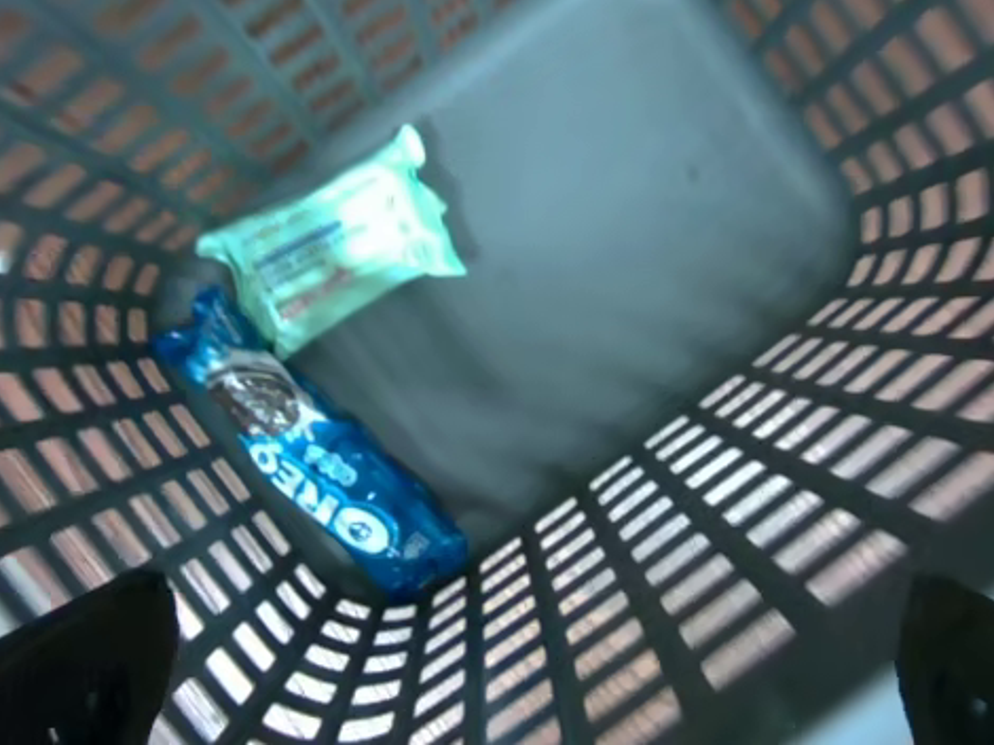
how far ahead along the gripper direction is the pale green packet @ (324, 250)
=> 26.6 centimeters
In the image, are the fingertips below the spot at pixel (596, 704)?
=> No
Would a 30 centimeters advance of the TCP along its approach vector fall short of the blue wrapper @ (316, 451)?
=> No
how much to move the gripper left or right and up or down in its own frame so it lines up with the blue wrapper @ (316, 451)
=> 10.9 centimeters left and 12.3 centimeters down
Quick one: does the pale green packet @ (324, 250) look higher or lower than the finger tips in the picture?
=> Higher
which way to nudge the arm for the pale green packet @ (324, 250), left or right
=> Left
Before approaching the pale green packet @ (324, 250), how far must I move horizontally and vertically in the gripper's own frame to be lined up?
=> 10.2 centimeters left and 2.8 centimeters down
